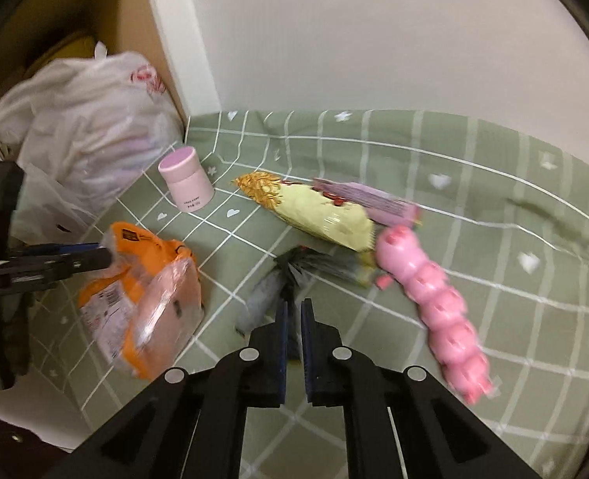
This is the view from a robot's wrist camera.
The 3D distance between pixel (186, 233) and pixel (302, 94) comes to 19.8 centimetres.
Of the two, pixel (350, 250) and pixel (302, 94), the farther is pixel (302, 94).
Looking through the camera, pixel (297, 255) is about 17.8 centimetres away.
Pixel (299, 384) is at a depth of 12.3 centimetres.
